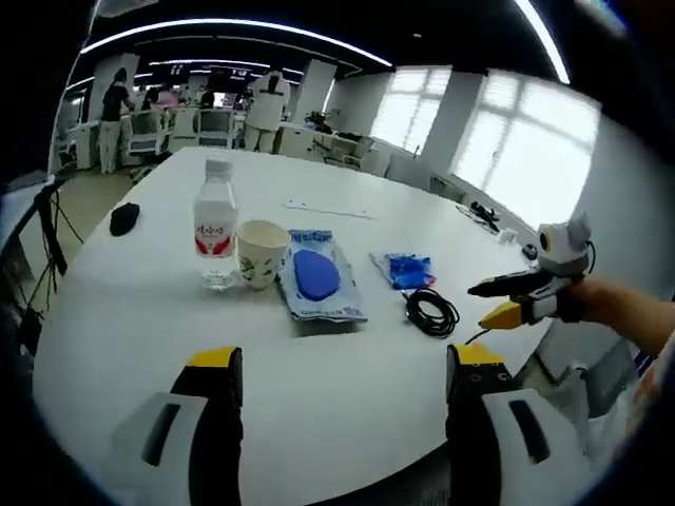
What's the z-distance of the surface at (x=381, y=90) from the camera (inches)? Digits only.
166.7
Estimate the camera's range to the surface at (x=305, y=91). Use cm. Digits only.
472.8
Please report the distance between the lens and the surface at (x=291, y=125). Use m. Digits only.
2.880
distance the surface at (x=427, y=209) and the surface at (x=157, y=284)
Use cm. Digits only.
109.1
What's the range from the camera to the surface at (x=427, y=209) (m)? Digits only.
1.043
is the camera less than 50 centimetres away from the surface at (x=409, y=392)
Yes
